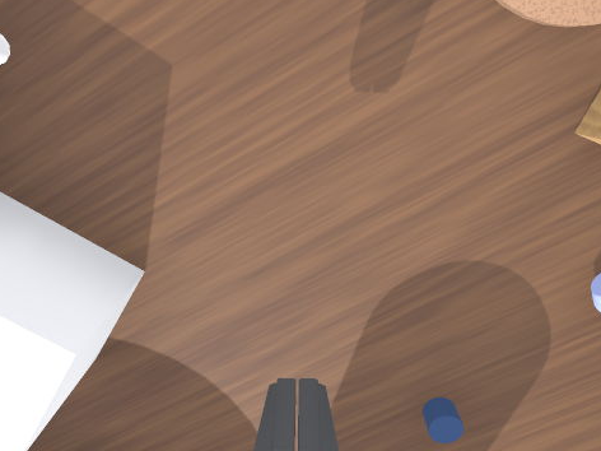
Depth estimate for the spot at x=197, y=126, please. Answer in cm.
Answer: 17.0 centimetres.
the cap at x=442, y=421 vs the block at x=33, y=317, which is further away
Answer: The cap.
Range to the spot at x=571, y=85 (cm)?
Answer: 16.2 centimetres.
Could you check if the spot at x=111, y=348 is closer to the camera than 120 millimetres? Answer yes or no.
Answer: No.
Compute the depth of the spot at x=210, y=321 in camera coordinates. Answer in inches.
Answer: 7.8 inches.
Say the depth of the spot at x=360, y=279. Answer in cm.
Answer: 18.9 centimetres.
